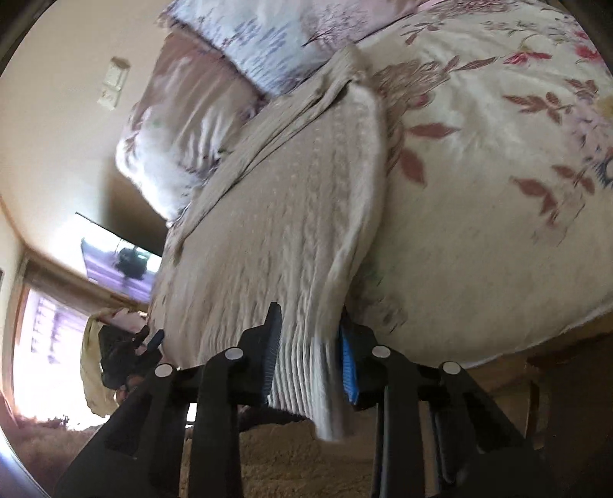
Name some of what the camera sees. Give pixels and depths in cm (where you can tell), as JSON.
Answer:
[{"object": "cream cable-knit sweater", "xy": [291, 200]}, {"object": "fleecy beige garment", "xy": [297, 370], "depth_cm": 12.6}]

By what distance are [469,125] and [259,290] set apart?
195 mm

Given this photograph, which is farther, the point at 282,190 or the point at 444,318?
the point at 282,190

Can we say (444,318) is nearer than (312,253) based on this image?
Yes

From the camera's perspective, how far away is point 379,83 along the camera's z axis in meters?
0.20

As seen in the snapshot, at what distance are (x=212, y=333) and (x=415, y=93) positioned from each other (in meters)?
0.30

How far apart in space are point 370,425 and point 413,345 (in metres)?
0.04

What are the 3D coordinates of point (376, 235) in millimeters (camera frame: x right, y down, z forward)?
(41, -8, 133)

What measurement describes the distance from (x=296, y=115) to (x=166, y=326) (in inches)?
16.75

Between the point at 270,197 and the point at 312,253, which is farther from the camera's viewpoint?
the point at 270,197

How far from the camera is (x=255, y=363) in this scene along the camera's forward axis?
77 millimetres

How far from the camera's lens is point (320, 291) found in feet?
0.45

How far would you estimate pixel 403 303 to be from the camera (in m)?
0.11

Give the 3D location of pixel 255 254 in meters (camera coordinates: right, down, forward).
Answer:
(-0.046, 0.005, 0.215)

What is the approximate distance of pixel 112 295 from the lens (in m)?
1.94

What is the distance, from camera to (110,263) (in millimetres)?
2063

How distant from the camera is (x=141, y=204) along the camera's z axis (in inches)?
33.09

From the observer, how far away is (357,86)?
0.626ft
